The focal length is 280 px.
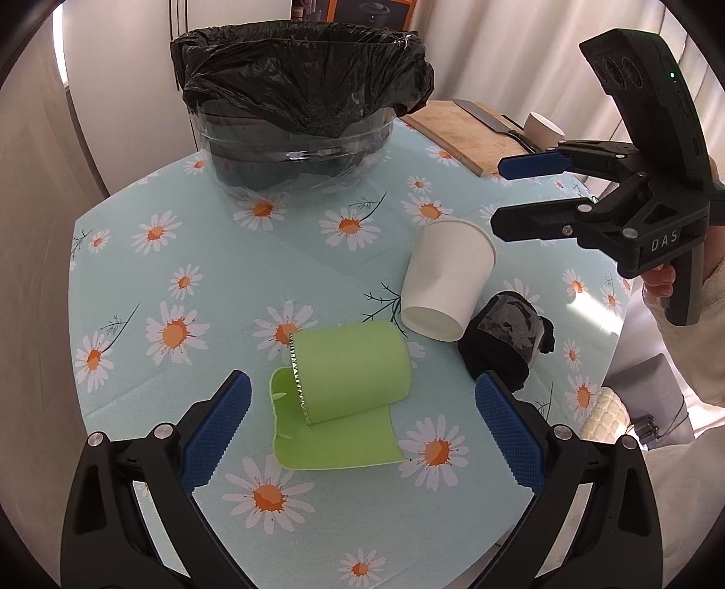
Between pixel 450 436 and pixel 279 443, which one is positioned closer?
pixel 279 443

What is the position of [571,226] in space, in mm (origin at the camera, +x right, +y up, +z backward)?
(92, 30, -95)

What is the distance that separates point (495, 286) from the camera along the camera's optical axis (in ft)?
0.924

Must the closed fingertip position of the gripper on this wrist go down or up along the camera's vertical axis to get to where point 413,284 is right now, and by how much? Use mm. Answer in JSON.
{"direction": "up", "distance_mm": 43}

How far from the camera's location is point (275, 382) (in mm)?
170

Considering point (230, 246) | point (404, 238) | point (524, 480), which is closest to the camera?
point (524, 480)

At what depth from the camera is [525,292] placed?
0.286m

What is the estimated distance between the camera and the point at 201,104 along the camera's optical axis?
6.61 inches

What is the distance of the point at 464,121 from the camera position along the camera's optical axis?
47.8 cm

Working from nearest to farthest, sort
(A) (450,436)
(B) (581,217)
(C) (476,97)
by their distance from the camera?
(B) (581,217) < (A) (450,436) < (C) (476,97)

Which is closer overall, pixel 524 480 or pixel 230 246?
pixel 524 480

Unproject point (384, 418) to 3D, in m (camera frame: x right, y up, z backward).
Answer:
(0.017, -0.094, -0.196)

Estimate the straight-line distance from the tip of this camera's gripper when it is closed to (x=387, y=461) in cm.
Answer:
7.7

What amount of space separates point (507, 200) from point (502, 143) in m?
0.192

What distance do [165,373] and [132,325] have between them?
0.065 m

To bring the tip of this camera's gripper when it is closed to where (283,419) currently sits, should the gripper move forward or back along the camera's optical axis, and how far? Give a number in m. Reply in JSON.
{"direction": "forward", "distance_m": 0.035}

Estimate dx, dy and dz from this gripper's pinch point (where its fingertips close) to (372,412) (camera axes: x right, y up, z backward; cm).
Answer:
(0.8, -5.4, -6.7)

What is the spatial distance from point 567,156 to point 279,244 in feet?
0.883

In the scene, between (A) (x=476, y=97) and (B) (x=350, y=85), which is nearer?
(B) (x=350, y=85)

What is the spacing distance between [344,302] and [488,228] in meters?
0.218

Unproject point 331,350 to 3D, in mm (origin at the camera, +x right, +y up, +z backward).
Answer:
(-21, -38, -187)

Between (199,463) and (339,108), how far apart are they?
0.775 feet

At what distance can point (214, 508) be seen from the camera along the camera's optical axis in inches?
5.52

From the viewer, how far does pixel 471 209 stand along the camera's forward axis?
342mm

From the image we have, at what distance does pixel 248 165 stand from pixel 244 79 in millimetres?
92

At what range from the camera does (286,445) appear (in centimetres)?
15.7

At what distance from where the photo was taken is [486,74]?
0.736m
